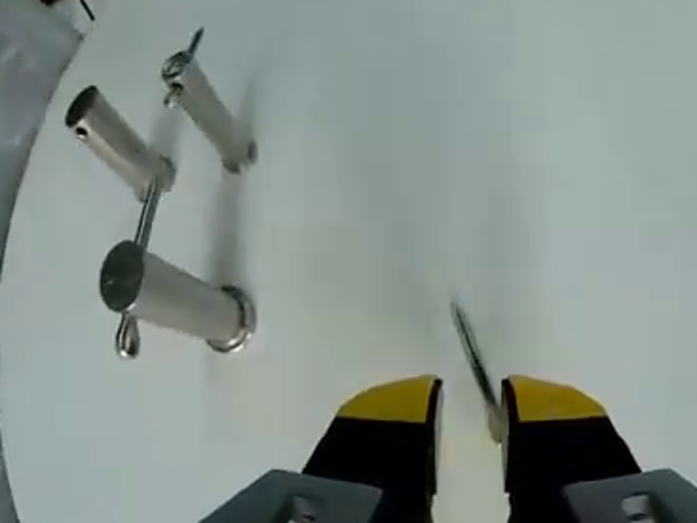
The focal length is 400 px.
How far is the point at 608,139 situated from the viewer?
0.143 meters

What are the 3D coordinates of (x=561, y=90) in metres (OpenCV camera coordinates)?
(0.097, -0.079, 0.156)

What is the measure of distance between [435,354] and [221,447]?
92 mm

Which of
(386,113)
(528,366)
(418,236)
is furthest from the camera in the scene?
(386,113)

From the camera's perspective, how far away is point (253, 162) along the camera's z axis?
177mm

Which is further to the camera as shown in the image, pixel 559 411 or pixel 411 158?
pixel 411 158

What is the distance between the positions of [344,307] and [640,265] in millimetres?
115

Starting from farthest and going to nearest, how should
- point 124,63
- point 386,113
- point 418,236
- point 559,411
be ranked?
point 124,63, point 386,113, point 418,236, point 559,411

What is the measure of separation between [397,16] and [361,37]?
2.5cm

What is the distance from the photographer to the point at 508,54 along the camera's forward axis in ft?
0.550

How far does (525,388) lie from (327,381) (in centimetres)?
7.1

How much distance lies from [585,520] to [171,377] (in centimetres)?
15.5

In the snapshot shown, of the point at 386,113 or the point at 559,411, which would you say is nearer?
the point at 559,411

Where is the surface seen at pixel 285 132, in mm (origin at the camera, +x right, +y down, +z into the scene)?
(-31, -58, 178)

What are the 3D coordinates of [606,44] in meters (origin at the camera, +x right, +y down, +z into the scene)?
(0.133, -0.115, 0.159)

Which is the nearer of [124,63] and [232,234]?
[232,234]

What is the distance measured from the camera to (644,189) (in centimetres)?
13.3

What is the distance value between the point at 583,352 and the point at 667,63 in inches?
6.61

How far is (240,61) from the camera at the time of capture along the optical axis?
0.201 metres

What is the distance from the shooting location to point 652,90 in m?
0.145

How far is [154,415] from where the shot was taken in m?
0.152

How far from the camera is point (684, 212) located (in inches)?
4.96

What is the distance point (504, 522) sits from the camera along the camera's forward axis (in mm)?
112
